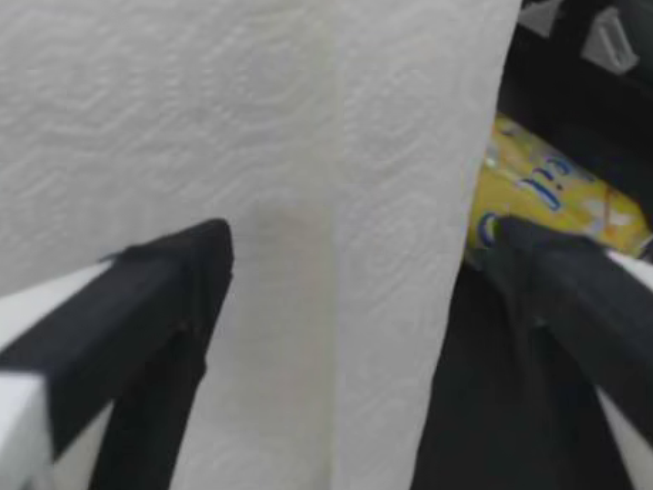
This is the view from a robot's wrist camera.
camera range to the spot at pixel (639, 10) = 21in.
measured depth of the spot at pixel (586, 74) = 22in.
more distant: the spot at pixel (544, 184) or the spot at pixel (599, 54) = The spot at pixel (599, 54).
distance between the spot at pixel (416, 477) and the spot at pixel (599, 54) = 13in.
